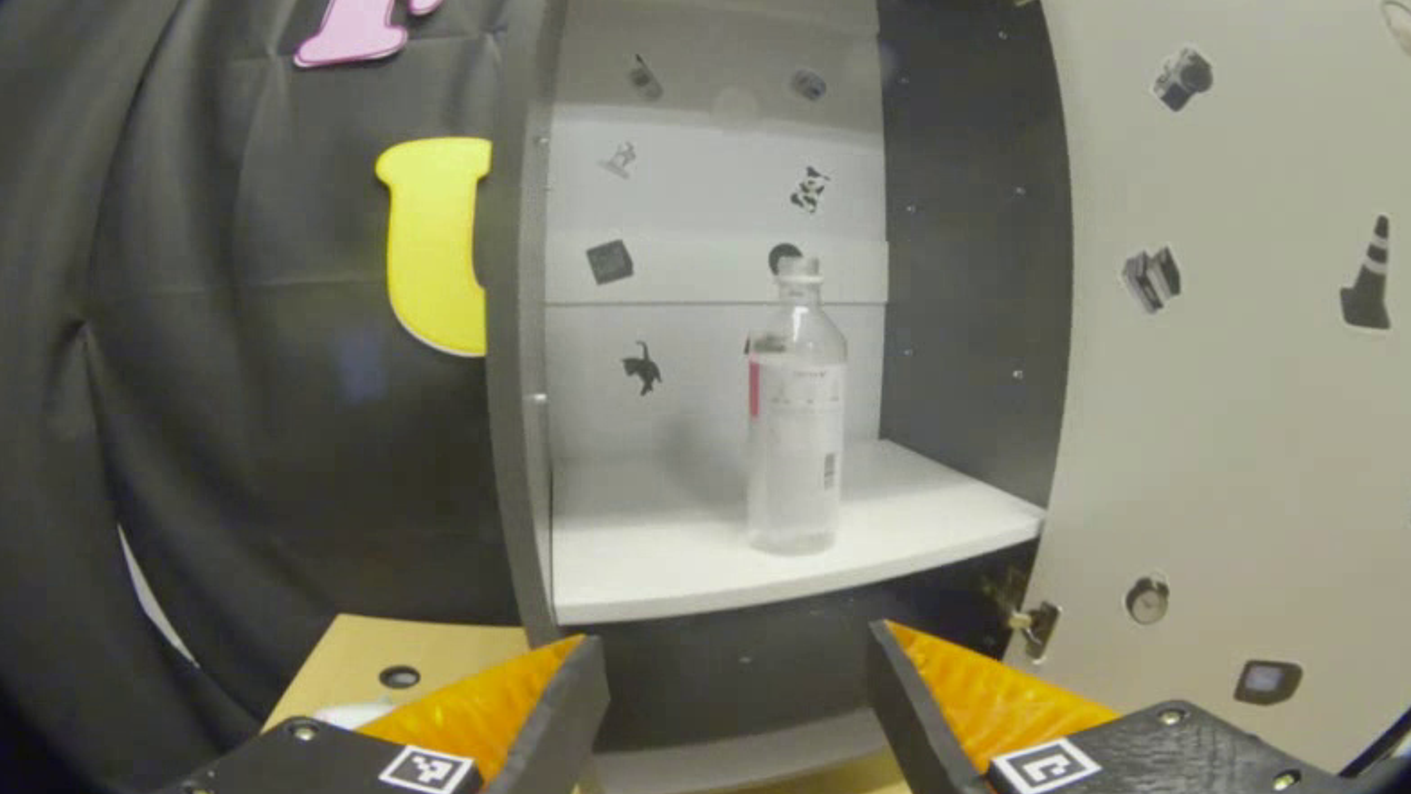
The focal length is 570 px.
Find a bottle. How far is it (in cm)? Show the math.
Location: (798, 353)
Opposite edges: (749, 406), (843, 406)
Apparent size = 843 - 749 = 94 px
Physical size ≈ 5.9 cm
Distance = focal length * physical size / apparent size = 570 * 5.9 / 94 = 35.8 cm
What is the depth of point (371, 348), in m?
0.623
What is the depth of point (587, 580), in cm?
31.4
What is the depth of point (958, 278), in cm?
50.9
